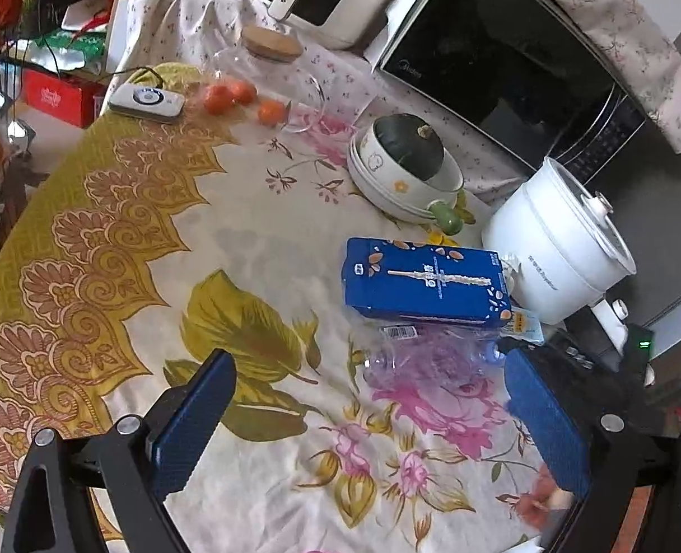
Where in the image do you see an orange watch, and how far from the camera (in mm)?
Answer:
not in the image
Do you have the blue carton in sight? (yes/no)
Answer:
yes
